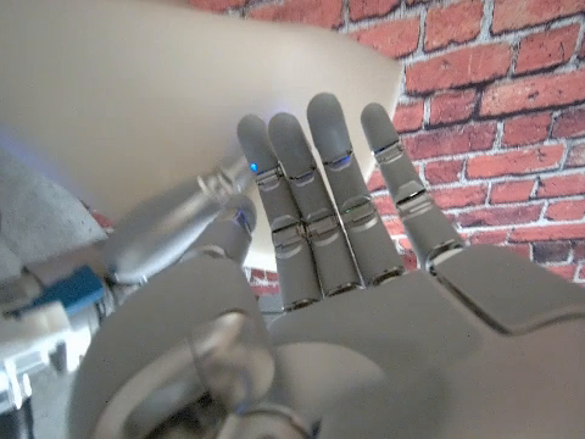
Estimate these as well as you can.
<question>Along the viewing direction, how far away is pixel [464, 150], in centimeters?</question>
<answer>about 57.0 cm</answer>
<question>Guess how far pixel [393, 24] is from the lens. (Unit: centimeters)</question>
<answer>about 48.6 cm</answer>
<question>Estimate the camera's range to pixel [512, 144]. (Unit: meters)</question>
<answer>about 0.549 m</answer>
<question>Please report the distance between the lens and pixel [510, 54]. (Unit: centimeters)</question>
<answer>about 48.2 cm</answer>
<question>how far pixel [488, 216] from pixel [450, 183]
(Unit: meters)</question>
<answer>about 0.137 m</answer>
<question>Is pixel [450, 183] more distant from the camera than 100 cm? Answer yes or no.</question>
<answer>no</answer>
